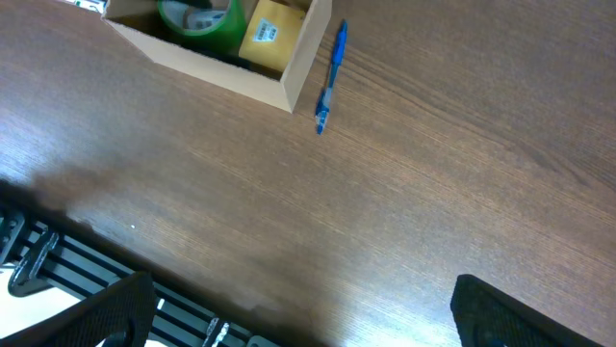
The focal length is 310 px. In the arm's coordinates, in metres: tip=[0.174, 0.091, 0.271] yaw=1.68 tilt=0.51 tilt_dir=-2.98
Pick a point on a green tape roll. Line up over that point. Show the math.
Green tape roll: at (218, 38)
Spot straight below the gripper: (313, 220)
Gap right in the picture: about -0.111 m
Gap up in the picture: about 0.211 m
Picture right, in the arm's axes = (cos(yaw), sin(yaw)) = (cos(1.68), sin(1.68)) = (-0.109, 0.994)
Picture up, in the arm's axes = (-sin(yaw), cos(yaw)) = (-0.994, -0.109)
Move = gap right * picture right + gap up * picture up = -0.111 * (-0.109, 0.994) + 0.211 * (-0.994, -0.109) = (-0.198, -0.133) m
Target = tip + move = (0.174, 0.091) + (-0.198, -0.133) = (-0.024, -0.042) m
Distance to move = sqrt((-0.198)^2 + (-0.133)^2) = 0.239 m
Lined up to begin with (within 0.02 m)? 0.239 >= 0.02, so no
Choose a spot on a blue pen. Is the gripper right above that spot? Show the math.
Blue pen: at (321, 114)
Spot straight below the gripper: (313, 220)
Gap right in the picture: about 0.009 m
Gap up in the picture: about 0.128 m
Picture right, in the arm's axes = (cos(yaw), sin(yaw)) = (cos(1.68), sin(1.68)) = (-0.109, 0.994)
Picture up, in the arm's axes = (-sin(yaw), cos(yaw)) = (-0.994, -0.109)
Move = gap right * picture right + gap up * picture up = 0.009 * (-0.109, 0.994) + 0.128 * (-0.994, -0.109) = (-0.128, -0.005) m
Target = tip + move = (0.174, 0.091) + (-0.128, -0.005) = (0.046, 0.086) m
Distance to move = sqrt((-0.128)^2 + (-0.005)^2) = 0.128 m
Lined up (within 0.02 m)? 0.128 >= 0.02, so no
